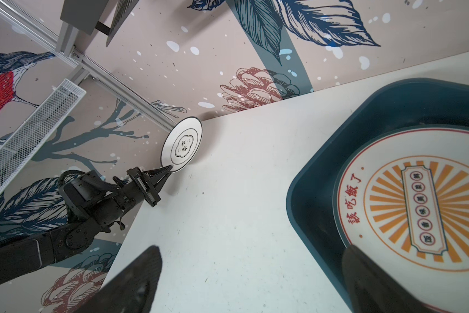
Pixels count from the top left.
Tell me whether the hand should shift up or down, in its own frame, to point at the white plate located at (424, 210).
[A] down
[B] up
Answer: A
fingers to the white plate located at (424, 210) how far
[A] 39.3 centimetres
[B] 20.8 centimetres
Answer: B
